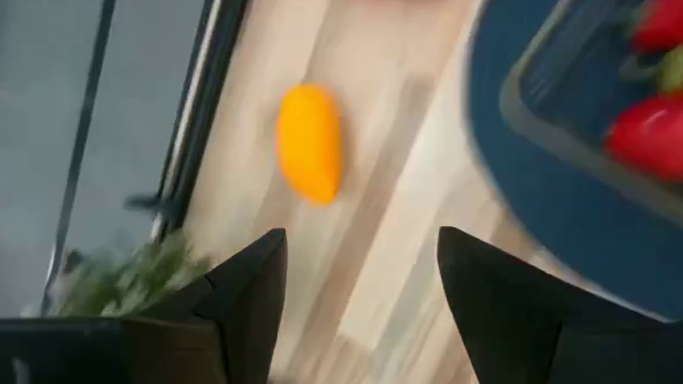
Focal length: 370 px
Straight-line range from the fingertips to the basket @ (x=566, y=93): 280 mm.
